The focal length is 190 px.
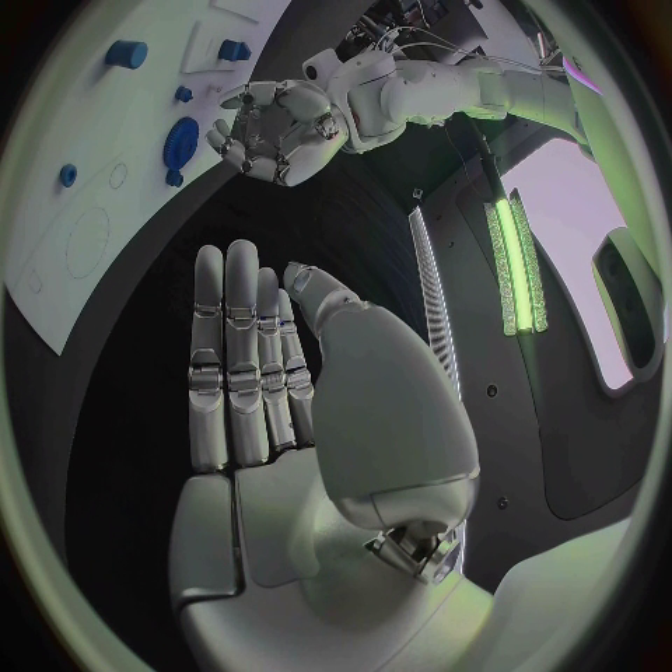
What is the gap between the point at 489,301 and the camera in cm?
147.5

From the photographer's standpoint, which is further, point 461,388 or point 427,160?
point 427,160

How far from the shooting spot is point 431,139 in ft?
6.535

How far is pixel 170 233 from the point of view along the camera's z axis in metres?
0.259

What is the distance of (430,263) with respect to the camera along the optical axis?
7.569ft

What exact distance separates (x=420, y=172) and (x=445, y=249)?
1221mm

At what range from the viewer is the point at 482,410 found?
1.278 m

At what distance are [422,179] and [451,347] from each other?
2.285 m

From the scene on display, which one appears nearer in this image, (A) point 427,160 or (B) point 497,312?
(B) point 497,312

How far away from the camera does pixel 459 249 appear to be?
1.922 metres

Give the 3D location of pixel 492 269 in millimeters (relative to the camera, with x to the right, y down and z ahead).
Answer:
(1685, -554, 1500)

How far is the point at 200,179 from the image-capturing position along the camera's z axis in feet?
0.888

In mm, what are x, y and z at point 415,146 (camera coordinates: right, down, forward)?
(1266, -2285, 2125)

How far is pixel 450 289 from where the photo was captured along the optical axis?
1.941 metres

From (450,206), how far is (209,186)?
302.8 cm

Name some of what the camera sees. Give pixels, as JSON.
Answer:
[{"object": "gear", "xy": [181, 140]}]

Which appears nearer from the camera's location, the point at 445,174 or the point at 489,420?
the point at 489,420

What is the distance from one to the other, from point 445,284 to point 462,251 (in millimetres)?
410
